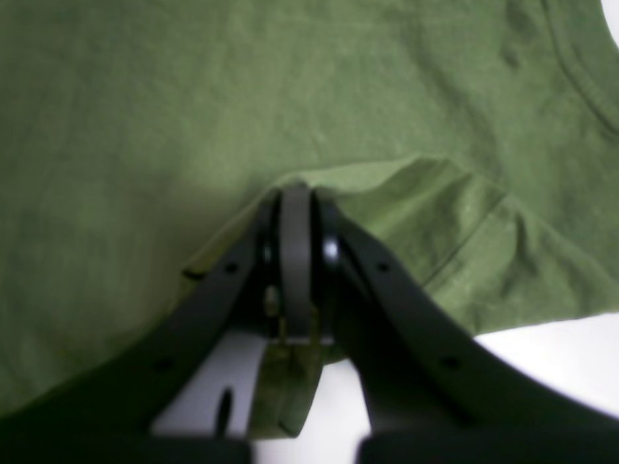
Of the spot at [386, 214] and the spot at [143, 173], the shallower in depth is the spot at [386, 214].
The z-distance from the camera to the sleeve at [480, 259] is 0.159 m.
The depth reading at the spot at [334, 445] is 0.163 m.
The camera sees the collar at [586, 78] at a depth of 0.181 m.
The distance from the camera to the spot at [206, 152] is 0.197 m.
